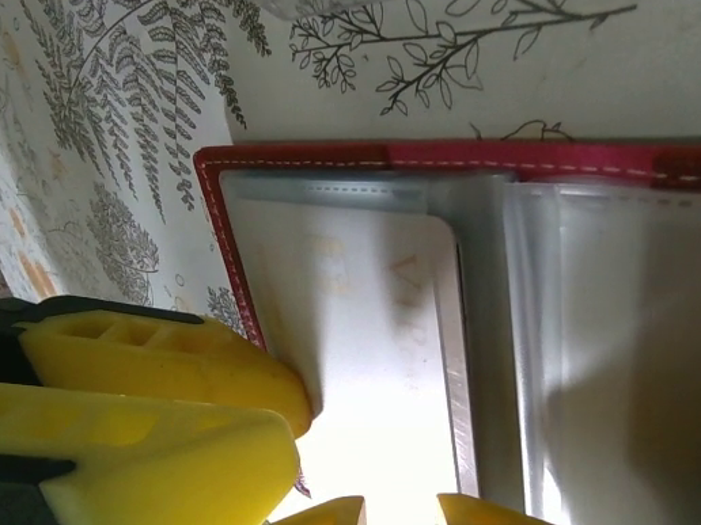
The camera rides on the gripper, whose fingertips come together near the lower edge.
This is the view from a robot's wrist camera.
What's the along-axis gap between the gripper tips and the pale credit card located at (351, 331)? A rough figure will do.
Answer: 0.02 meters
